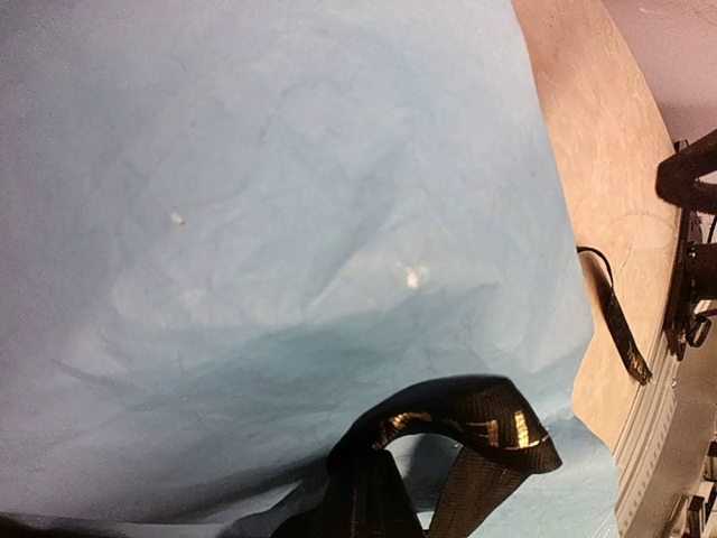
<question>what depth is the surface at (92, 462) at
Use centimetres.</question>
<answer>Roughly 7.9 centimetres</answer>
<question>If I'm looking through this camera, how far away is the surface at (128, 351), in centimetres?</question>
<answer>Roughly 8.5 centimetres</answer>
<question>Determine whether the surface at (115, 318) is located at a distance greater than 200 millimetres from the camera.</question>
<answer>Nope</answer>
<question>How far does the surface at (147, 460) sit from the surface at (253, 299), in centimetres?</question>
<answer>Roughly 5.2 centimetres</answer>
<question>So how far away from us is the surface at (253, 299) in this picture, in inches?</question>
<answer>Roughly 3.6 inches</answer>
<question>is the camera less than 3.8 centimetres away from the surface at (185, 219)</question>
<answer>Nope</answer>
